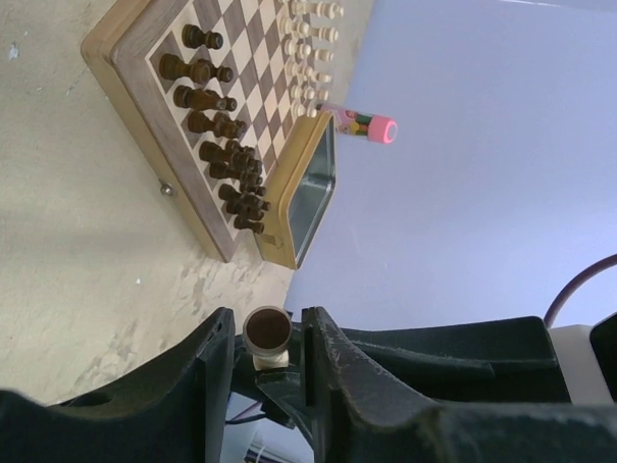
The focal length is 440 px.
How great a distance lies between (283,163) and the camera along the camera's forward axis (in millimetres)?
566

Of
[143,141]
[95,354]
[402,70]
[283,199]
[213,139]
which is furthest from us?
[402,70]

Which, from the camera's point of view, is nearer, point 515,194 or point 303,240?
point 303,240

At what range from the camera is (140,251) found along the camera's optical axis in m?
0.375

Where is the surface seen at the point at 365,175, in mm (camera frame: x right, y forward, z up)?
(119, 928, 116)

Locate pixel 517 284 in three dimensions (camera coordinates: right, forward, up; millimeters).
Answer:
(398, 842, -100)

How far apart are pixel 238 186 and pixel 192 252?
0.282 feet

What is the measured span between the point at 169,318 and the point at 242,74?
257mm

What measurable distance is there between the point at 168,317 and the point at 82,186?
0.204 meters

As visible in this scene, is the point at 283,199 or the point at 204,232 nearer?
the point at 204,232

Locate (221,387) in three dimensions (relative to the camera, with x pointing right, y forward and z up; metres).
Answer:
(-0.021, 0.106, -0.038)

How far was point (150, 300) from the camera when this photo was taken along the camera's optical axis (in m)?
0.411

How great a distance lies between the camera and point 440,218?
88.5 cm

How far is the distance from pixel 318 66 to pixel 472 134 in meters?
0.372

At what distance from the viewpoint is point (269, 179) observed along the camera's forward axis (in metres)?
0.550

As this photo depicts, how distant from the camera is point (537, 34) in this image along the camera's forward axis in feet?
2.848

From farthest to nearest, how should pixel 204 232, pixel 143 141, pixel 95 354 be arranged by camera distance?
1. pixel 204 232
2. pixel 95 354
3. pixel 143 141

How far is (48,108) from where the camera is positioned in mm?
250

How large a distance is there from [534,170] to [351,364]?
88.0 cm

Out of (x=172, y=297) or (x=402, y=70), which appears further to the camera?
(x=402, y=70)

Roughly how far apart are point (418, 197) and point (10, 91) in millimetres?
773

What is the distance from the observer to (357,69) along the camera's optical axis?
949 mm

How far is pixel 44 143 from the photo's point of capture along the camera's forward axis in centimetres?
25.3
